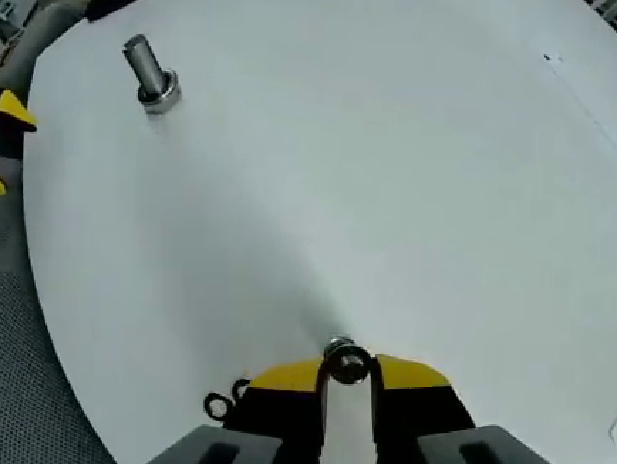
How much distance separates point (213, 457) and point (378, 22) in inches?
13.17

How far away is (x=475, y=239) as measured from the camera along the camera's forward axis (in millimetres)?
177

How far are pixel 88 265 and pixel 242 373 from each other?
136 mm

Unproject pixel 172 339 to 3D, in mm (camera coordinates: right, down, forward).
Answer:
(-84, 65, 163)

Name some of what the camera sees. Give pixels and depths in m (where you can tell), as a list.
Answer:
- stud (149, 71): 0.177 m
- table (432, 100): 0.211 m
- small metal washer (346, 362): 0.122 m
- spare washers (226, 400)

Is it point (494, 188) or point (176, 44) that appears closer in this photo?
point (494, 188)

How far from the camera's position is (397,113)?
8.13 inches

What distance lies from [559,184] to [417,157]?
138 mm

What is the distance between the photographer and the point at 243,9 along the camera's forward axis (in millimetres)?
253

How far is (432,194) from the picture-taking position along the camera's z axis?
0.614ft

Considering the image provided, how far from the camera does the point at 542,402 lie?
0.14m

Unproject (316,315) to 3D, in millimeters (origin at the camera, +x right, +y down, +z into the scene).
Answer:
(4, 47, 167)

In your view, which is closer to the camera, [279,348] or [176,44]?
[279,348]

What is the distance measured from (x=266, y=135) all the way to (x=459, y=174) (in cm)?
13.9

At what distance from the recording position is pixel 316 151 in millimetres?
197

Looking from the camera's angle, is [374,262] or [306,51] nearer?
[374,262]

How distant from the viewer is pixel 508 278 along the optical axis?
16.9cm

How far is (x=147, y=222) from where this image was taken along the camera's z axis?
18.5cm
